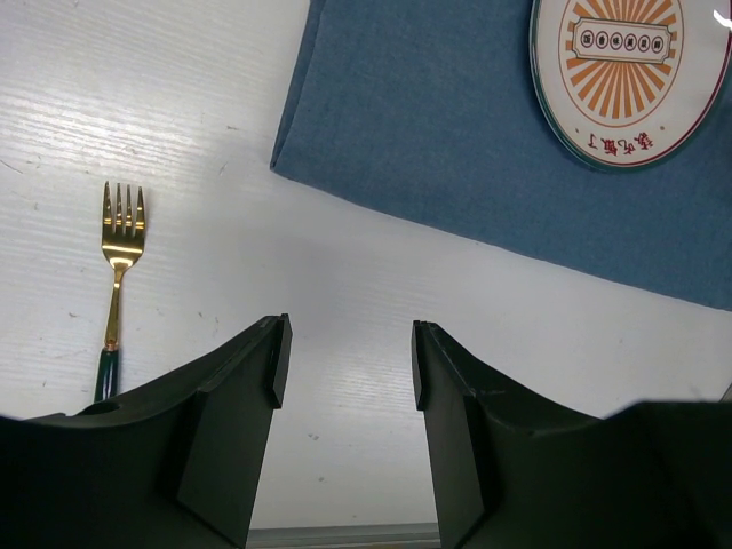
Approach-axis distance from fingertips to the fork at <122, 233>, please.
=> Roughly 11.3 cm ahead of the tips.
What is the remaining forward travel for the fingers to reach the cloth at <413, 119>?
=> Roughly 20.1 cm ahead of the tips.
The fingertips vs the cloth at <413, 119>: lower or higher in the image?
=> In the image, the fingertips appear lower than the cloth at <413, 119>.
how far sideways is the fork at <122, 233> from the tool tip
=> It comes to 14.5 cm left.
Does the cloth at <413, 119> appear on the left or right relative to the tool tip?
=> Right, I think.
